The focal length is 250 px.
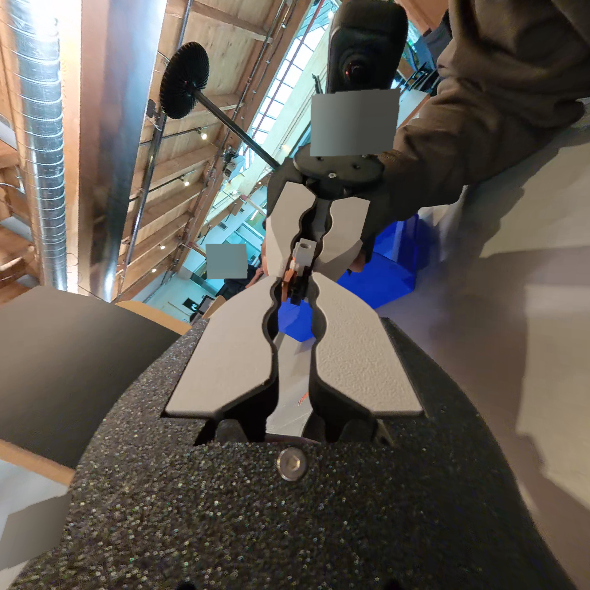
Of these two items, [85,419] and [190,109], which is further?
[190,109]

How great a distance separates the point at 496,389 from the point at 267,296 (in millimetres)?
179

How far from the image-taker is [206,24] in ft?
11.011

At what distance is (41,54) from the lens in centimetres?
142.6

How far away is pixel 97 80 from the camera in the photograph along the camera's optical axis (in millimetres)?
1996

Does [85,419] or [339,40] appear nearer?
[339,40]

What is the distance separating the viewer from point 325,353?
8.0 centimetres

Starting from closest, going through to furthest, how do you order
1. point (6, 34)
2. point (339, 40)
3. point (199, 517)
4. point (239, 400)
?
point (199, 517), point (239, 400), point (339, 40), point (6, 34)

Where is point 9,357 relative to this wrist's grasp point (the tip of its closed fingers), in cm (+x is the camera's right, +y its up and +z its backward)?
(-54.7, -13.0, -33.1)

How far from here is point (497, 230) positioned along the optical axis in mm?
264

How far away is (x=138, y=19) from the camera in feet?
5.556

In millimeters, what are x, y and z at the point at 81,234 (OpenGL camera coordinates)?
(-2711, 768, -3148)

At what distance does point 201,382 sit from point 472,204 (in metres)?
0.398

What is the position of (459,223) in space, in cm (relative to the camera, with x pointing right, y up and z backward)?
(21.9, 9.6, -32.9)

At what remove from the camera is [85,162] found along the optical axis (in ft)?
8.280

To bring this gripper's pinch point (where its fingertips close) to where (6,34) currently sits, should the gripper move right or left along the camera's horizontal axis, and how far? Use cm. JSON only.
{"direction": "left", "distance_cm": 157.1}

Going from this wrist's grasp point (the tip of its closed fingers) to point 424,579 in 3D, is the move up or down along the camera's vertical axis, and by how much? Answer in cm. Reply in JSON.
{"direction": "down", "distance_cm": 5.2}

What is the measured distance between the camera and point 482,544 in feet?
0.131

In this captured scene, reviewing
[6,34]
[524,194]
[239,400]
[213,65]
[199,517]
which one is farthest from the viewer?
[213,65]

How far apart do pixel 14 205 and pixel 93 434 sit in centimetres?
375.1

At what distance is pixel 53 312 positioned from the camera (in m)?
0.562

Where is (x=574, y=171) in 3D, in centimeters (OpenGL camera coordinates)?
(26.2, 11.6, -23.2)

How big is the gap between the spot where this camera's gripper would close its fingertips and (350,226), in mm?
58

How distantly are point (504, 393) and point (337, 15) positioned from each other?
0.253m

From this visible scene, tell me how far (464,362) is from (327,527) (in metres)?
0.211

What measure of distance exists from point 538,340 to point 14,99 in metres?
2.731

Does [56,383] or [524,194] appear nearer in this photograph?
[524,194]
